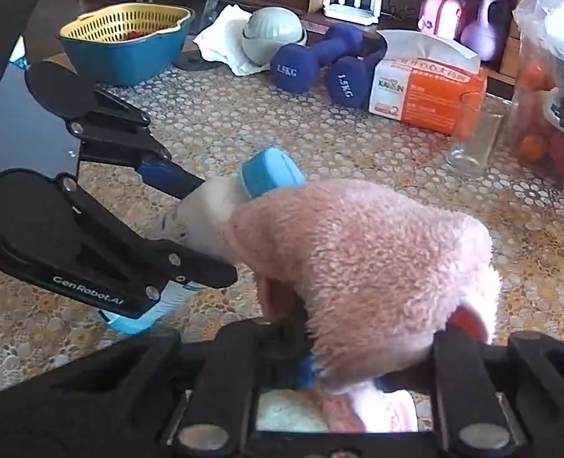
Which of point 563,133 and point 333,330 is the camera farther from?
Point 563,133

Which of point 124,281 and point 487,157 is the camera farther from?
Point 487,157

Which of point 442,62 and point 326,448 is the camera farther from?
Point 442,62

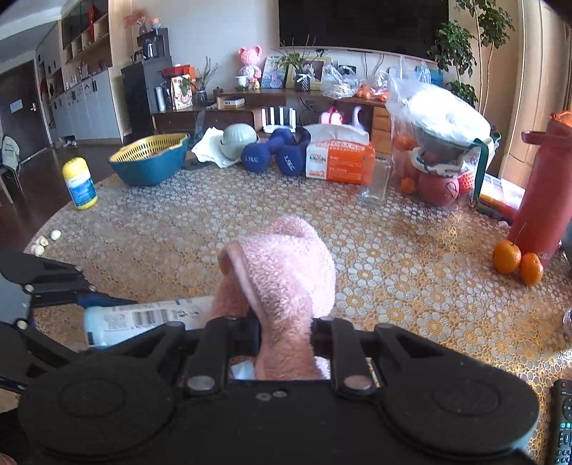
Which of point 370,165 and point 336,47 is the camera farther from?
Point 336,47

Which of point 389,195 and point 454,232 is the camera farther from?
Point 389,195

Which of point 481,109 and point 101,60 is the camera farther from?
Point 101,60

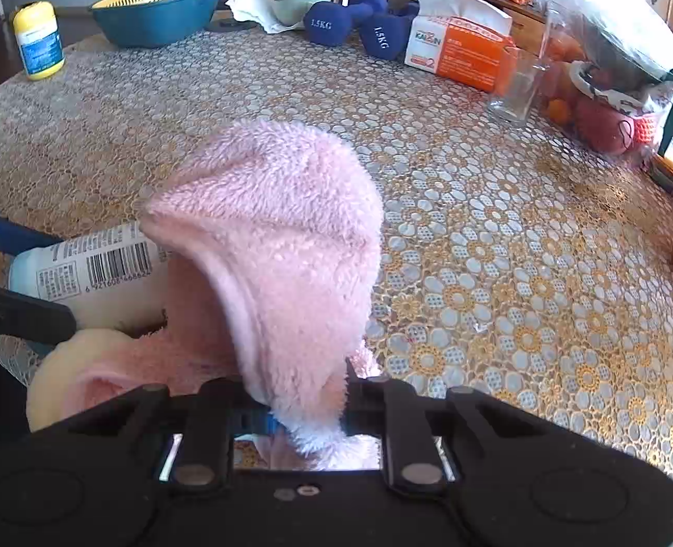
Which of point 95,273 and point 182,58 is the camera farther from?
Point 182,58

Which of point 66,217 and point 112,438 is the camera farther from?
Point 66,217

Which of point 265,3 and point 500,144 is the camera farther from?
Point 265,3

